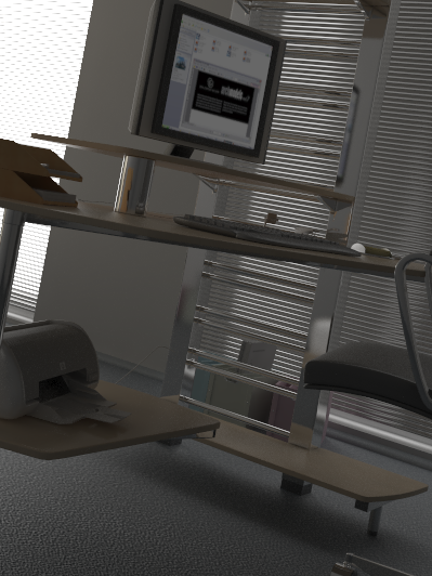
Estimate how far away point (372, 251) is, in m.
2.658
